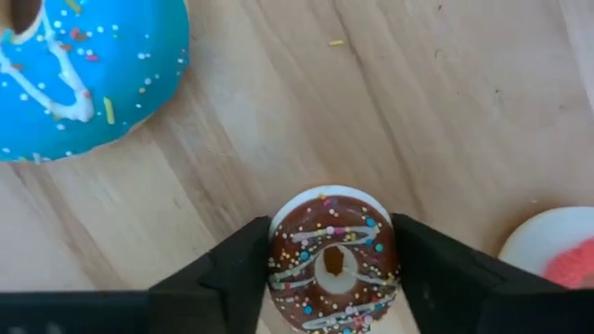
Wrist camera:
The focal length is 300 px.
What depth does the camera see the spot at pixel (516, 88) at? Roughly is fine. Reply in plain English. Estimated at 99 mm.
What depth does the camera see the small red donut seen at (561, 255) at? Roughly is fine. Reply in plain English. Estimated at 90 mm.
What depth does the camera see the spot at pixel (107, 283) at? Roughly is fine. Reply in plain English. Estimated at 101 mm.
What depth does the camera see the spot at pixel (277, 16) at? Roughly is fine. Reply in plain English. Estimated at 89 mm.
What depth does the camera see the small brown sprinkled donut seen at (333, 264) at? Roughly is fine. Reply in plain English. Estimated at 90 mm.
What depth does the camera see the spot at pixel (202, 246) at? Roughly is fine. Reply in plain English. Estimated at 101 mm.
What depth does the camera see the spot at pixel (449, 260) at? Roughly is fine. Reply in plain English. The camera is 69 mm from the spot at pixel (449, 260).
